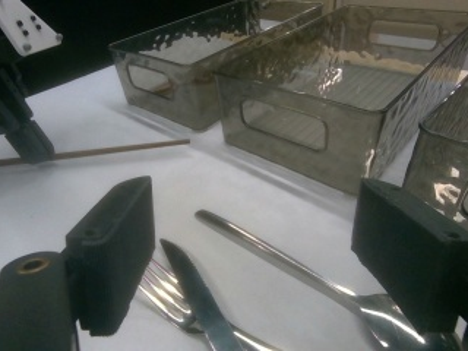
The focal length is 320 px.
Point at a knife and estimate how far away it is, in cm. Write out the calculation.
Pixel: (198, 296)
Edges: (188, 302), (208, 291)
Size in the image = sqrt((208 - 188)^2 + (302 - 291)^2) = 23 px
Physical size ≈ 1.4 cm
Depth = focal length * physical size / size in the image = 320 * 1.4 / 23 = 19.5 cm
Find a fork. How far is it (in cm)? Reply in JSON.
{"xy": [160, 288], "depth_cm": 20.6}
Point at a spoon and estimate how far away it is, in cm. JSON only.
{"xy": [375, 307], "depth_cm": 18.2}
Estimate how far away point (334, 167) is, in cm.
24.6
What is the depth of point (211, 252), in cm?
22.6
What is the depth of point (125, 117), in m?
0.401
